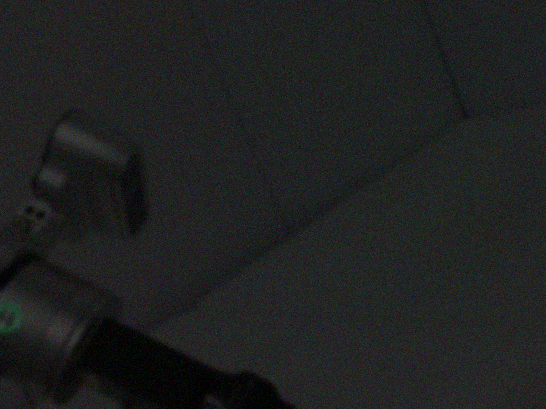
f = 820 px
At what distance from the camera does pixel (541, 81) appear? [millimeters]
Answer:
1207 mm.
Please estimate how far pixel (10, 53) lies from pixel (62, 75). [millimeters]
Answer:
61 mm.
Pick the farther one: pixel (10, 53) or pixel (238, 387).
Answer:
Pixel (10, 53).
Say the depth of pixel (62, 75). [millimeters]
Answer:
969 mm.
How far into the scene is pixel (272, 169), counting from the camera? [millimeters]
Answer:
1139 mm.
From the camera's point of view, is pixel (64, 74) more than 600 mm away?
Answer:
Yes.
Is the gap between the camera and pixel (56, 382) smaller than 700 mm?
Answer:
Yes.
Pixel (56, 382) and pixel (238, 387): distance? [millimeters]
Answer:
86 mm.
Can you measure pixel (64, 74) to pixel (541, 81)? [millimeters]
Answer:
682 mm.
